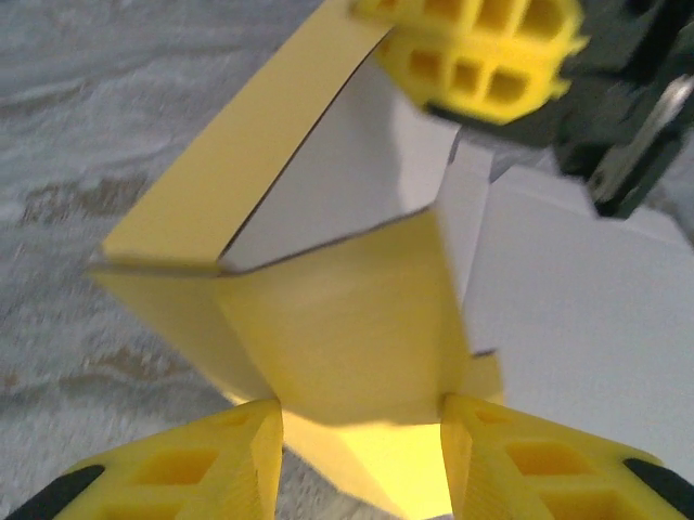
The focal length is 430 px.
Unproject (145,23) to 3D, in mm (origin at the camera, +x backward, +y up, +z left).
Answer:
(-308, 174, 151)

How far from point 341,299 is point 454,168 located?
0.222 metres

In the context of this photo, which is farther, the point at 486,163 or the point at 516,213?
the point at 486,163

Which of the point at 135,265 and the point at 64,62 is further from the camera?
the point at 64,62

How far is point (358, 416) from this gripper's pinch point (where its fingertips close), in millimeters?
4

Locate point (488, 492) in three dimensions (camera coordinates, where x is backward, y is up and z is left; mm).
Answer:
(-61, -34, -20)

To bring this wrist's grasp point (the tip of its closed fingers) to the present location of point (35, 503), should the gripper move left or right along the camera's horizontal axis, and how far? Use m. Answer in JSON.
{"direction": "left", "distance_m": 0.043}

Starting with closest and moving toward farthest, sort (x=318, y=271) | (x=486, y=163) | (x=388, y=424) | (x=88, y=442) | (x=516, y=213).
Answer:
(x=318, y=271)
(x=388, y=424)
(x=88, y=442)
(x=516, y=213)
(x=486, y=163)

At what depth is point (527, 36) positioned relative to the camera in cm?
10.3

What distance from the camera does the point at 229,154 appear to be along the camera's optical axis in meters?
0.085

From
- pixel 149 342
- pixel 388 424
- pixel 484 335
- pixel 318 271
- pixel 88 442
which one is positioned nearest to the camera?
pixel 318 271

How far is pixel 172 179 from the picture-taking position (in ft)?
0.275

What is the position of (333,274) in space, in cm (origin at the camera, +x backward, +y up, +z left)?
(-6.7, -0.2, 0.3)

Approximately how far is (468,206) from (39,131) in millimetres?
248

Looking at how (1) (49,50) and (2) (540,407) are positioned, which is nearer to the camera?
(2) (540,407)

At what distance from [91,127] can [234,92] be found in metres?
0.089

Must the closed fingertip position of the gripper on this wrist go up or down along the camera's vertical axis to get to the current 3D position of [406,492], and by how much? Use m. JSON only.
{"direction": "down", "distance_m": 0.036}

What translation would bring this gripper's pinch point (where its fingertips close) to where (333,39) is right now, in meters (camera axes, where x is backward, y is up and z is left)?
(-0.015, 0.091, 0.006)

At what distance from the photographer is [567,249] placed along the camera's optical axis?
24.8 cm

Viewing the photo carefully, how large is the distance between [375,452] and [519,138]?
98mm

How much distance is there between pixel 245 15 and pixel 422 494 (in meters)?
0.353

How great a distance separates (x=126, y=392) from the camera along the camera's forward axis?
16.7 centimetres

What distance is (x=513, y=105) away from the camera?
0.381 feet

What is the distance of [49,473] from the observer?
14.8 centimetres

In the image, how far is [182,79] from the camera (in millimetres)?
279

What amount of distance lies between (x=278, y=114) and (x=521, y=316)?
0.567 ft

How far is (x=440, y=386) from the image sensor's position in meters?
0.088
